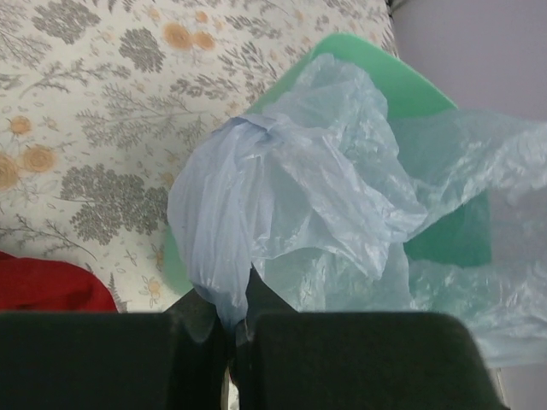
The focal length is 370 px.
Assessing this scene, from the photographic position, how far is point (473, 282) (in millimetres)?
277

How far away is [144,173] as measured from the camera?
420 millimetres

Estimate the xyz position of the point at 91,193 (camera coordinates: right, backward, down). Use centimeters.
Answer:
(-19.7, -38.1, -1.2)

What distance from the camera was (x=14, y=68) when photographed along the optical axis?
0.361 metres

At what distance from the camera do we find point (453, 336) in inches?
1.35

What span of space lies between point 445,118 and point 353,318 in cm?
28.8

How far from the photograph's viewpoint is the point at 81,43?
16.07 inches

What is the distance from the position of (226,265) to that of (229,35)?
51.6 centimetres

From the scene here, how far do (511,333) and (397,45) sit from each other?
0.713 m

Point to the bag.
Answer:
(278,196)

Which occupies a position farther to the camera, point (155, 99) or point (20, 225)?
point (155, 99)

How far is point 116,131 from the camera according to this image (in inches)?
16.19

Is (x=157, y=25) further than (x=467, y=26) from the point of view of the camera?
No

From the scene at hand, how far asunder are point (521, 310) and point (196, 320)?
277 mm

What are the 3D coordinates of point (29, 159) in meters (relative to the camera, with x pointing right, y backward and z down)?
(-0.249, -0.352, -0.047)

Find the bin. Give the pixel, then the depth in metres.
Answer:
(398, 85), 0.312 metres

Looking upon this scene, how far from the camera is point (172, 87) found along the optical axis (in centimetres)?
46.6

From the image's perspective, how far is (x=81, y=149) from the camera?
38.4cm

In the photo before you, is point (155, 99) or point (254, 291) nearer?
point (254, 291)
